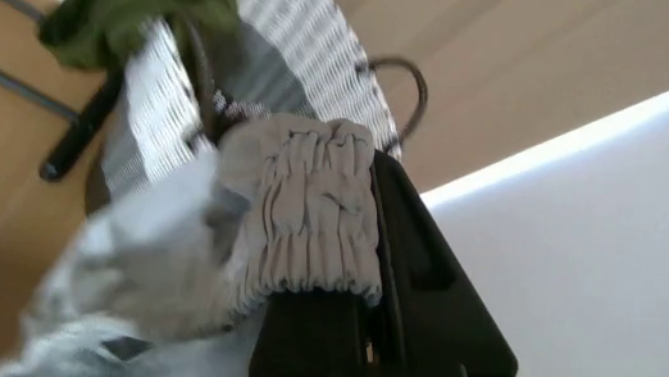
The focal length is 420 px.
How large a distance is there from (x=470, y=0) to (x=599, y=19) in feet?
0.699

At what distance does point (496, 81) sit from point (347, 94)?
1.227 feet

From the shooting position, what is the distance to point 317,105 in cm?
68.3

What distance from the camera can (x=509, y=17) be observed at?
27.08 inches

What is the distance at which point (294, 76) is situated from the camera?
0.705 m

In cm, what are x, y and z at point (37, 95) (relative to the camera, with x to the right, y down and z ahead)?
(-53.1, -16.6, 71.8)

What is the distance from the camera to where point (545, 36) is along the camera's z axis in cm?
71.7

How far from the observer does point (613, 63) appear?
0.743 meters

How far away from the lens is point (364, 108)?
608 millimetres

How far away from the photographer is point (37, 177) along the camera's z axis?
67.8 centimetres

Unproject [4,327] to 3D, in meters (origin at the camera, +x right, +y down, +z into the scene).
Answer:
(-0.491, 0.207, 0.601)

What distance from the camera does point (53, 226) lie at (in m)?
0.673

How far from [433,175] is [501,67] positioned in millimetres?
405

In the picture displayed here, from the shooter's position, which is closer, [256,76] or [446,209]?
[256,76]

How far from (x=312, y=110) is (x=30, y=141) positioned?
48.7 cm

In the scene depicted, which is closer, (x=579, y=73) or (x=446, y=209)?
(x=579, y=73)

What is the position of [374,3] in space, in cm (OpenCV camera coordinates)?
(6.9, -31.5, 69.8)

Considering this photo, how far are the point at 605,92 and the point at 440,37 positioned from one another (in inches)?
13.61

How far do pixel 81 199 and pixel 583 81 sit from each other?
0.949 meters

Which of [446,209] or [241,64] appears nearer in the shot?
[241,64]

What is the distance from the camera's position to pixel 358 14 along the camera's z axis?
0.724 metres
